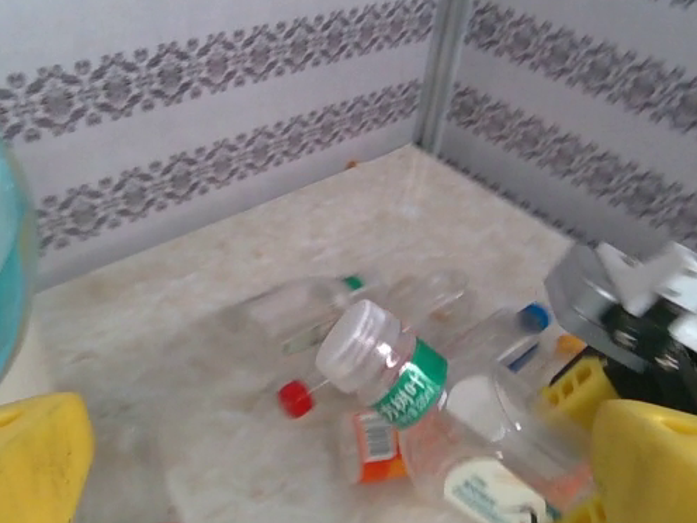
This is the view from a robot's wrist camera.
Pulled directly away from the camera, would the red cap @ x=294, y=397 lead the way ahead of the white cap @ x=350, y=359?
Yes
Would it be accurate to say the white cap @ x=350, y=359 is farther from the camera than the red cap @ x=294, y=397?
No
